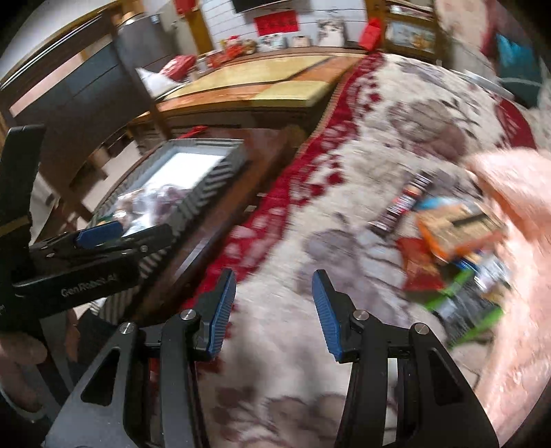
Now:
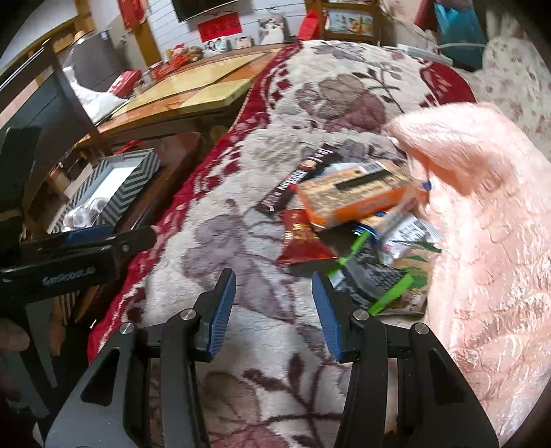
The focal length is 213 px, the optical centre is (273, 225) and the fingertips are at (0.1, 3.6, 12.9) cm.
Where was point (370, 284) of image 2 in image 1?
[475, 314]
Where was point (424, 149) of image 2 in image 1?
[507, 196]
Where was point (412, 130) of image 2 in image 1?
[496, 173]
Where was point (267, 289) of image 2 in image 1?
[389, 313]
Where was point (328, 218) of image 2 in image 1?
[449, 253]
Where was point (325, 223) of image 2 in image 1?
[446, 258]
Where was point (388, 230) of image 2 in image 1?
[481, 267]
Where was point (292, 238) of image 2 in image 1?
[416, 267]
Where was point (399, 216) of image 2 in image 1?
[487, 254]
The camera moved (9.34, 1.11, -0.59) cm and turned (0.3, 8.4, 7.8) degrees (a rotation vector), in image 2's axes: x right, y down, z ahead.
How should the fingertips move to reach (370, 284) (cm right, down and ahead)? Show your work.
Same point in image 1: (475, 314)
Lens distortion: too large to triangulate
Depth ≈ 13.2 cm
Right of the camera ≈ 6.7 cm
Down from the camera ≈ 4.1 cm
Offset = (right, down, depth) − fingertips = (6.7, 4.1, 13.2) − (0.1, 3.6, 12.9) = (6.6, 0.5, 0.3) cm
Between the fingers? no
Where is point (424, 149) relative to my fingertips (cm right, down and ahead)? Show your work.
Same point in image 1: (507, 196)
Lens distortion: too large to triangulate
Depth ≈ 18.4 cm
Right of the camera ≈ 17.1 cm
Down from the camera ≈ -8.6 cm
Offset = (right, down, depth) − fingertips = (17.1, -8.6, 18.4) − (0.1, 3.6, 12.9) = (17.0, -12.2, 5.5) cm
Between the fingers? no
